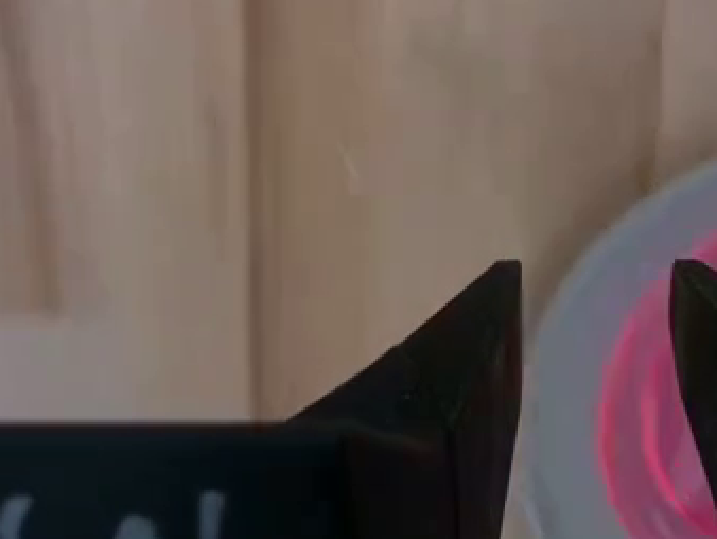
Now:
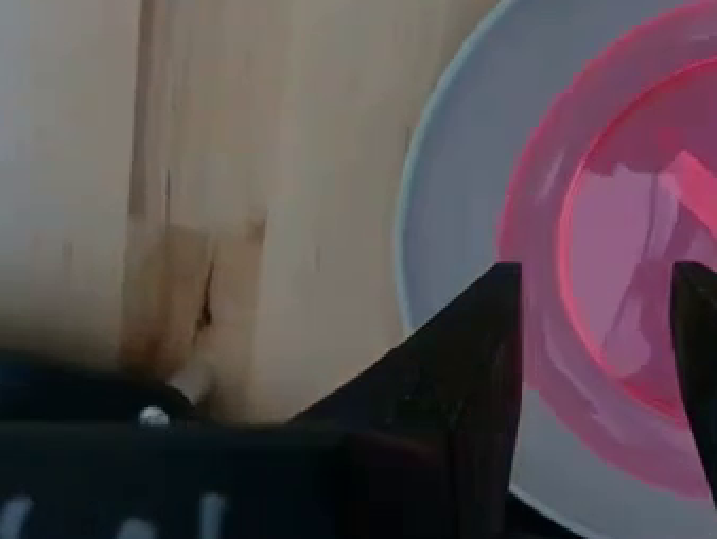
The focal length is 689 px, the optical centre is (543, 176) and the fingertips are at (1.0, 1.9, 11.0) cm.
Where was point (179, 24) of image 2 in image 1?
[285, 308]
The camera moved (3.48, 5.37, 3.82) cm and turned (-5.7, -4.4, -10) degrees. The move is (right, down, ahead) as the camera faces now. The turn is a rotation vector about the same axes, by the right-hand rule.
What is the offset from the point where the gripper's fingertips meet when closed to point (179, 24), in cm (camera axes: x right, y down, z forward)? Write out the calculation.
Same point in image 1: (285, 308)
Lens distortion: small
Corrected for the turn = (285, 308) rotated by (5.7, 4.4, 10) degrees = (334, 196)
Disparity in y = 196 - 24 = 172 px
Pixels from centre = 196 - 176 = 20 px
Depth = (focal length · move down - pixels from centre · move ahead) / disparity = (689 · 5.37 - 20 · 3.82) / 172 = (3699.93 - 76.4) / 172 = 3623.53 / 172 = 21.1 cm
Right of the camera = (x - centre x) · depth / focal length = (179 - 543) · 21.1 / 689 = -11.1 cm
Down from the camera = (y - centre y) · depth / focal length = (24 - 176) · 21.1 / 689 = -4.7 cm
Offset = (right, down, depth) - fingertips = (-11.1, -4.7, 21.1) - (1.0, 1.9, 11.0) = (-12.1, -6.6, 10.1) cm
Between the fingers? no
